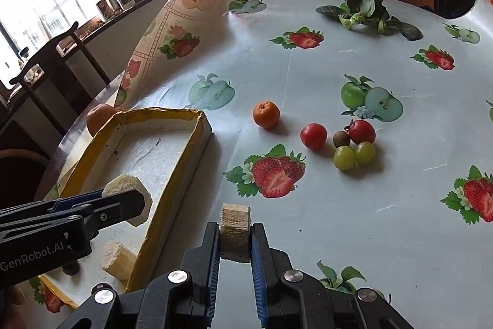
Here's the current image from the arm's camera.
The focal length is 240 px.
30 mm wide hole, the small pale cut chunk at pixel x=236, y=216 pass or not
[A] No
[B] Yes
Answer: B
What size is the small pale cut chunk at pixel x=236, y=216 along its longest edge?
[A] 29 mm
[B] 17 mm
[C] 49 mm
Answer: A
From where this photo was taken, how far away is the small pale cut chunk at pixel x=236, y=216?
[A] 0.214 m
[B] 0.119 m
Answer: B
